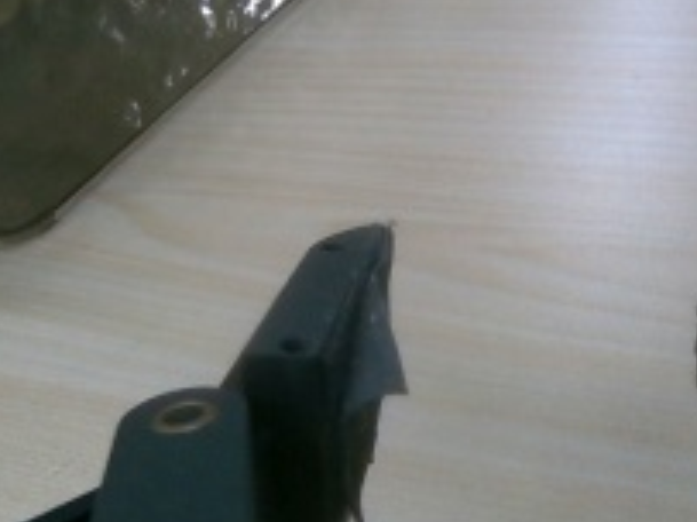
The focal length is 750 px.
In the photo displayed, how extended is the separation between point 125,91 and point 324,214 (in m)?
0.104

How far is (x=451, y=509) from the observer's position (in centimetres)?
15.8

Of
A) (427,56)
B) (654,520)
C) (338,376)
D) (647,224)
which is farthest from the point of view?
(427,56)

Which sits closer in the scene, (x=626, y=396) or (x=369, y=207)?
(x=626, y=396)

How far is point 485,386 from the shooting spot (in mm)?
179

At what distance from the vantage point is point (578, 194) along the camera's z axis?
22.5cm

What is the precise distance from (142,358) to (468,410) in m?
0.092

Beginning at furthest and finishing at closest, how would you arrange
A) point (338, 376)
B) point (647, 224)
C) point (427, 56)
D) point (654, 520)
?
point (427, 56) → point (647, 224) → point (654, 520) → point (338, 376)

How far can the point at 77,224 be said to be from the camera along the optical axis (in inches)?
10.61

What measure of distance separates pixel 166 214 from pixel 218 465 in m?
0.208

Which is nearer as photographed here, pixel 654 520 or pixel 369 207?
pixel 654 520

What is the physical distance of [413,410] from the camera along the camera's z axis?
0.589ft

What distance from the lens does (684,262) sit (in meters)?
0.194

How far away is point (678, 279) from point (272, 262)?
0.388 feet

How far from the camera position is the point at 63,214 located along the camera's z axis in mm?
276

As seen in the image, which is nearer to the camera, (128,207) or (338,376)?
(338,376)

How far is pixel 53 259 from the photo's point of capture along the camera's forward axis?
258 mm

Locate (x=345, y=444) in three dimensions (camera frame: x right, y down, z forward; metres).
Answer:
(0.000, 0.019, 0.079)

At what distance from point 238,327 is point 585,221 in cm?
10.4

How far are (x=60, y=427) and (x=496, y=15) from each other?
24.0 centimetres

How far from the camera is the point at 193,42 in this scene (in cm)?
32.8

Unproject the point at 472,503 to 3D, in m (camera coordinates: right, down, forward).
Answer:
(0.027, 0.051, 0.159)

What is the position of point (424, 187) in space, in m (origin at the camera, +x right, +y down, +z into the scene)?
(0.025, -0.024, 0.245)
